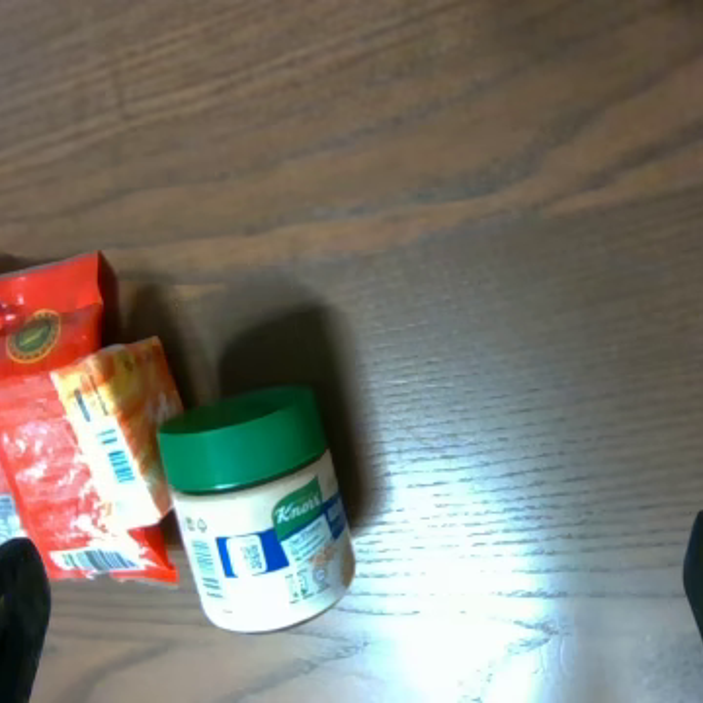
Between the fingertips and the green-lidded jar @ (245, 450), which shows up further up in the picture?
In the picture, the green-lidded jar @ (245, 450) appears further up.
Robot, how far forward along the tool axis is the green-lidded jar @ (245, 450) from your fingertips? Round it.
Around 12 cm to go.
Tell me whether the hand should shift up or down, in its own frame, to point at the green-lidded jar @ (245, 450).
Move the gripper down.
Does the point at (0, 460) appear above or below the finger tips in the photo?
The point at (0, 460) appears above the finger tips in the photo.
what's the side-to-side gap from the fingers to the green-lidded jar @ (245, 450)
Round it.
It comes to 4 cm to the left.
